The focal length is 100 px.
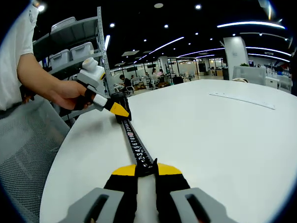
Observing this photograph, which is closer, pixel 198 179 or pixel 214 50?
pixel 198 179

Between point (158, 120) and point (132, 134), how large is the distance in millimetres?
89

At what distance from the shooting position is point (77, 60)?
2.663 ft

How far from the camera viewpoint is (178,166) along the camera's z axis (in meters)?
0.12

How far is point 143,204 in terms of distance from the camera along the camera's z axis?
7.5 centimetres

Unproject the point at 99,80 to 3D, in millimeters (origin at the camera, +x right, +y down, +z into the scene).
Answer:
(-141, -93, 273)

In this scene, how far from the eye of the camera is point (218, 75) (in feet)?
15.75

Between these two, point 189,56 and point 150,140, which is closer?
point 150,140

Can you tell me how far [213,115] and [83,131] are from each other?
38.4 centimetres

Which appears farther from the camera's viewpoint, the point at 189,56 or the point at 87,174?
the point at 189,56

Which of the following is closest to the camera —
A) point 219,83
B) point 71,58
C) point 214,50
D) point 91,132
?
point 91,132

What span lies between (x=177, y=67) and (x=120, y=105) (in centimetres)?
584.7

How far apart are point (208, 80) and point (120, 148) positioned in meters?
1.00

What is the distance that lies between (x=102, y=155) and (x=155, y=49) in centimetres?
629.6

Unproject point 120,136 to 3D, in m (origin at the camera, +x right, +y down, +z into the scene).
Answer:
(-0.062, 0.055, 0.223)

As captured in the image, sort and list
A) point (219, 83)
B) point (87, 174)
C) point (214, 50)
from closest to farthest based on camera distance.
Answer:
point (87, 174) < point (219, 83) < point (214, 50)

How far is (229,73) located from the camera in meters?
3.60

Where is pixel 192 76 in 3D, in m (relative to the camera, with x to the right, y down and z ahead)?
(2.418, -1.902, 5.100)

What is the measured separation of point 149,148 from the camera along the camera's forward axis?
16.7 cm

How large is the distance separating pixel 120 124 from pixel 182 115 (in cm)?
17.1

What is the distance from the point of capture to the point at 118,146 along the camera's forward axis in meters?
0.19

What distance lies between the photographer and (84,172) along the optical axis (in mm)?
128

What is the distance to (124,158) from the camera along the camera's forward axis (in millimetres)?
154
